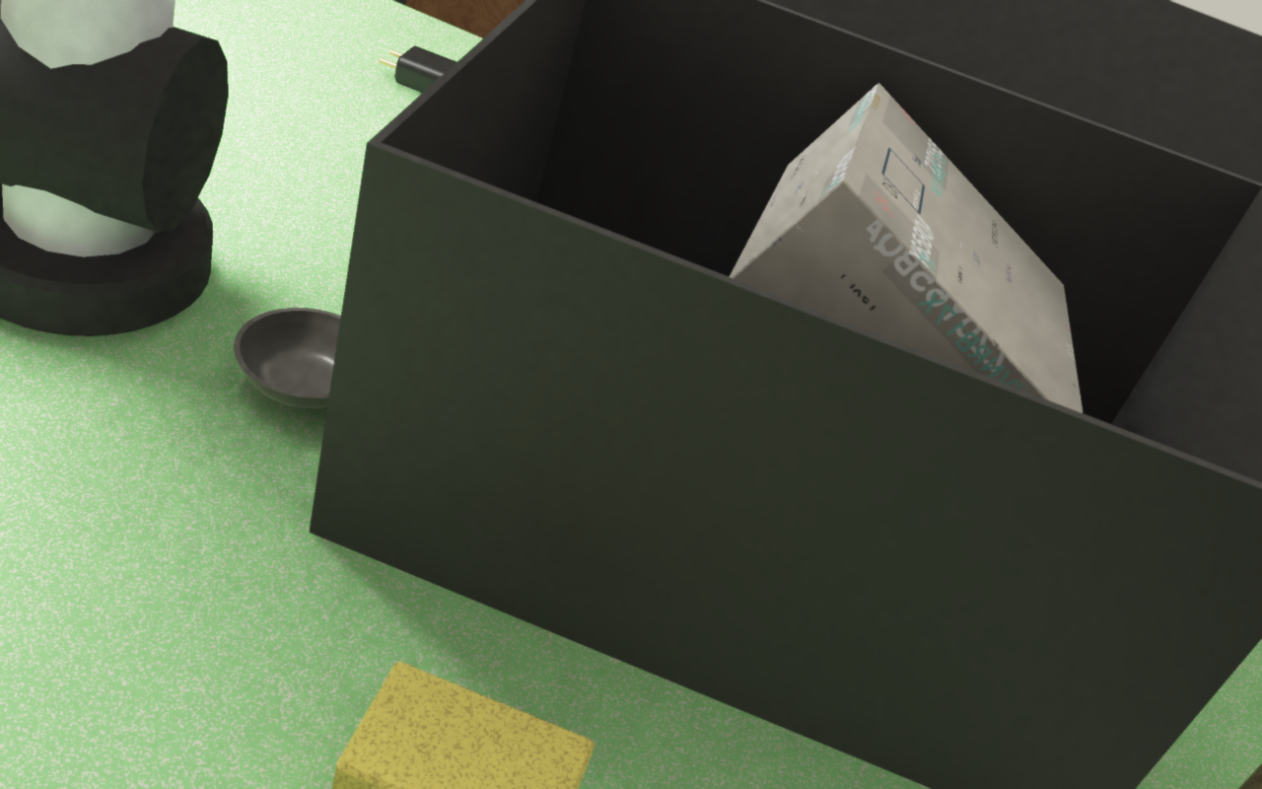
Prompt: Estimate the camera's range to the bowl at (290, 354). Report lengths in cm. Digits only.
Response: 73.7

Prompt: Distance of the charger at (418, 67) from the lens? Report lengths in cm. Digits only.
Response: 100.6

Prompt: Find the depth of the box at (911, 253). Report lengths in cm. Digits only.
Response: 55.9

Prompt: Please report how much more distance separates the camera from the spot at (187, 217) than from the spot at (63, 673). Report lengths in cm. Digits only.
Response: 20.9

Prompt: Say the depth of the spot at (445, 463). Report lengths in cm. Digits only.
Response: 59.4

Prompt: What's the distance to the spot at (746, 205) from the camera position? Report lengths in cm. Digits only.
Response: 81.2

Prompt: How far does the spot at (999, 609) lie from the point of view of this shot? Report lengths in cm. Digits only.
Response: 55.2

